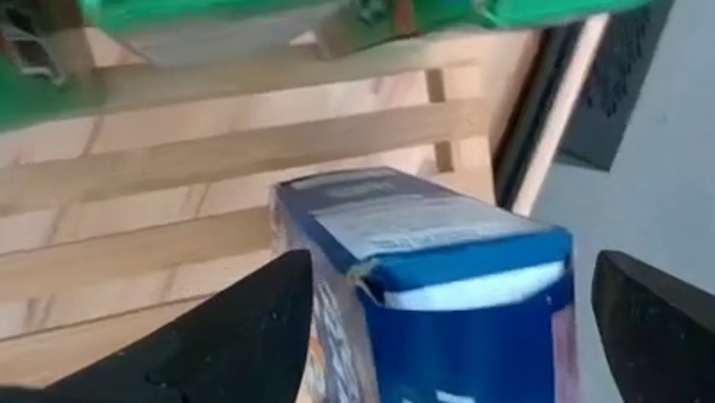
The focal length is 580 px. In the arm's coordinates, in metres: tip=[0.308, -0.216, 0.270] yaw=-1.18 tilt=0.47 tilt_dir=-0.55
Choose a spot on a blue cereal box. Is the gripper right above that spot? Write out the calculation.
Blue cereal box: pixel (441, 325)
Where the gripper would land: (455, 275)
Gap right in the picture ≈ -0.012 m
Gap up in the picture ≈ -0.003 m
Picture right, in the arm's axes = (cos(yaw), sin(yaw)) = (cos(-1.18), sin(-1.18)) = (0.381, -0.925)
Picture up, in the arm's axes = (-sin(yaw), cos(yaw)) = (0.925, 0.381)
Move = gap right × picture right + gap up × picture up = -0.012 × (0.381, -0.925) + (-0.003) × (0.925, 0.381) = (-0.007, 0.010) m
Goal = tip + move = (0.308, -0.216) + (-0.007, 0.010) = (0.301, -0.206) m
Length of the move = √((-0.007)² + 0.010²) = 0.012 m
Lined up (within 0.02 m)? 0.012 < 0.02, so yes
